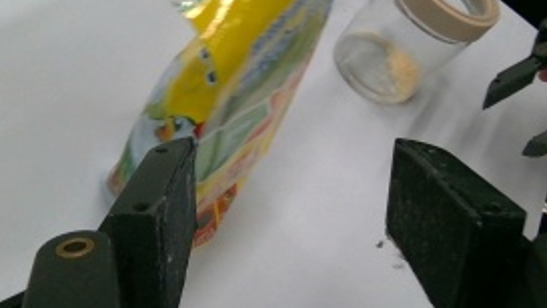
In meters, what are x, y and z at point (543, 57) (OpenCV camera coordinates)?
(0.179, -0.064, 0.298)

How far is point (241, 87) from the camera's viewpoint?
0.15 m

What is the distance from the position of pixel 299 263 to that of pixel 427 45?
17.4 centimetres

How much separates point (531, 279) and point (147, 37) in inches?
11.02

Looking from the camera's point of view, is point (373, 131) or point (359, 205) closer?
point (359, 205)

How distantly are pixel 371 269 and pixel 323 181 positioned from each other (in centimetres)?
6.5

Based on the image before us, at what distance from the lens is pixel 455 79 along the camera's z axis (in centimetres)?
42.3

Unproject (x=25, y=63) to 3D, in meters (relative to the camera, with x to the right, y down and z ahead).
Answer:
(-0.147, -0.054, 0.249)

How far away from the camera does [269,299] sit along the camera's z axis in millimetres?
243

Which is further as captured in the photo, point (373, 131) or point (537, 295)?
point (373, 131)

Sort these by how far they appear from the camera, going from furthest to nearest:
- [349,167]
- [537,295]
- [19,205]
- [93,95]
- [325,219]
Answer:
[349,167] → [325,219] → [93,95] → [19,205] → [537,295]

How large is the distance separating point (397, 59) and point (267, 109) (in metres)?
0.18

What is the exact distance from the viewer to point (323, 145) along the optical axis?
315mm

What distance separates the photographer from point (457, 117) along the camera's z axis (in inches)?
15.62

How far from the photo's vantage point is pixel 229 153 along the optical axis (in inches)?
6.92

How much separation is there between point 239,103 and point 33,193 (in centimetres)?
13.2

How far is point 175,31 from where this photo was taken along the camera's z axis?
1.014 ft

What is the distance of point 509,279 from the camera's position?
0.246 feet

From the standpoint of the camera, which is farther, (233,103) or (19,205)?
(19,205)

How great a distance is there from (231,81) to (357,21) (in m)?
0.23

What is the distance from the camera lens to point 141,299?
7.6cm

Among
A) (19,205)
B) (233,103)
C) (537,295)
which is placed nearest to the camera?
(537,295)

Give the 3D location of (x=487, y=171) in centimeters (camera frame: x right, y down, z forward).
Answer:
(18.1, 1.5, 37.8)
